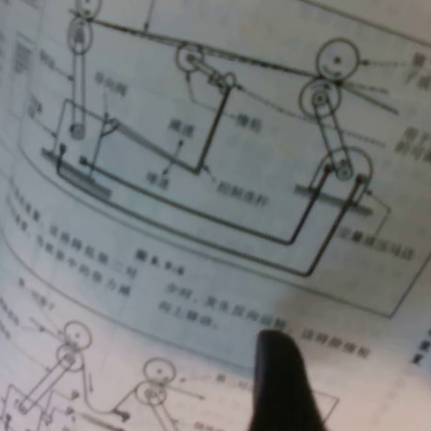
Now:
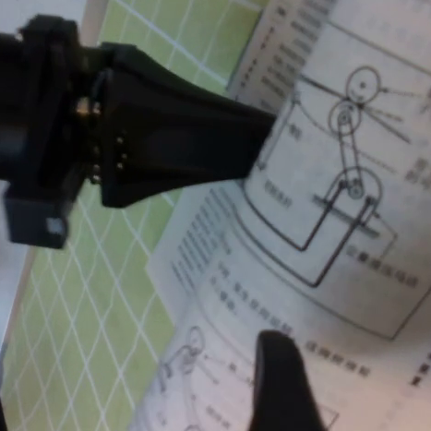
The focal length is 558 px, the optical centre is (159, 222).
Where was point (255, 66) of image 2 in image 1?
out of view
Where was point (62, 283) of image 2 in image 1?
out of view
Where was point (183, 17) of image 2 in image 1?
out of view
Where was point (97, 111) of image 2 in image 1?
out of view
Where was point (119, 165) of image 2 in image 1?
out of view
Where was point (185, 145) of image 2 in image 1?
out of view
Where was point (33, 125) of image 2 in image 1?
out of view
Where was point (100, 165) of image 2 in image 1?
out of view
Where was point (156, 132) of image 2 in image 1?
out of view
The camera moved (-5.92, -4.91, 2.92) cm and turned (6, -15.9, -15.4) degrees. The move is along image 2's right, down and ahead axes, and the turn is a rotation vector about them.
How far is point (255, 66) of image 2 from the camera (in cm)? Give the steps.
Match in image 1: out of view, so can't triangulate
Depth by eye ≈ 26.8 cm
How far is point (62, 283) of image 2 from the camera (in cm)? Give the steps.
Match in image 1: out of view, so can't triangulate
Depth by eye ≈ 50.7 cm
